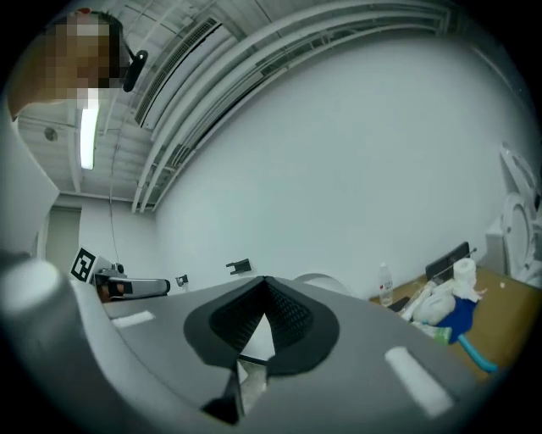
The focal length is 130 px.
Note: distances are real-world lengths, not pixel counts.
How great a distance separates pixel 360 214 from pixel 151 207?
347.6cm

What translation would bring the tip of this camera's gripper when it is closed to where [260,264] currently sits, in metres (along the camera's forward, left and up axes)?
(0.790, 0.048, -0.300)

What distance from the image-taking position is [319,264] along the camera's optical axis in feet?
2.273

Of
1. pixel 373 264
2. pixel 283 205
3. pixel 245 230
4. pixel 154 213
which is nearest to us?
pixel 373 264

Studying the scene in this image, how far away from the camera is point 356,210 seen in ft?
2.000

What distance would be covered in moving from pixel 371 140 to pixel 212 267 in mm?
1627

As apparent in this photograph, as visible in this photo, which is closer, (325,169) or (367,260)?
(367,260)

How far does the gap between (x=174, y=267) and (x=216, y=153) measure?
5.854 ft

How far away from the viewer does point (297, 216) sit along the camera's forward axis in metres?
0.779

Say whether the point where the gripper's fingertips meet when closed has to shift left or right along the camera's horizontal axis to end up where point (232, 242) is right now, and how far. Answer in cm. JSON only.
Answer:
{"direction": "left", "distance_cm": 29.2}

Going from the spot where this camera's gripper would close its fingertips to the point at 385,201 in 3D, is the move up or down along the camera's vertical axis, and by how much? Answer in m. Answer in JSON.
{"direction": "up", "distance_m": 0.128}

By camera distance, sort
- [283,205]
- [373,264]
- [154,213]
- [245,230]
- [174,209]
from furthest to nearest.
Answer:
[154,213], [174,209], [245,230], [283,205], [373,264]

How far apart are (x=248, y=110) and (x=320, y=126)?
0.785 meters

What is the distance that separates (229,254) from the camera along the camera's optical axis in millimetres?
1056

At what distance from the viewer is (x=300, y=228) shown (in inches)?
30.17

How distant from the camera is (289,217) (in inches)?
31.74

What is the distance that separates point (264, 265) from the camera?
878mm

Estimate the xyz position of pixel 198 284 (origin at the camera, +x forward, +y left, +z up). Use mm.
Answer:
(1306, 824, -818)

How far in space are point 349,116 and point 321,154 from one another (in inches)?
13.38

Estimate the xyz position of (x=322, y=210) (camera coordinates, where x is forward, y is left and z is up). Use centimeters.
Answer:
(70.5, -31.3, 2.9)

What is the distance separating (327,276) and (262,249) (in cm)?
52.1

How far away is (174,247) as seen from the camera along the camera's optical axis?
166.8 cm

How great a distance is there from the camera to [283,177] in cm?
84.2

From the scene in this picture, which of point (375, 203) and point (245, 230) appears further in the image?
point (245, 230)

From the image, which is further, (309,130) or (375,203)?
(309,130)

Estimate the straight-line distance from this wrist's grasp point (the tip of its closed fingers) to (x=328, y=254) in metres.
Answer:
0.687

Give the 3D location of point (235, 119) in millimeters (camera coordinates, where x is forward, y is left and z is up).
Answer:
(1146, 349, 1023)
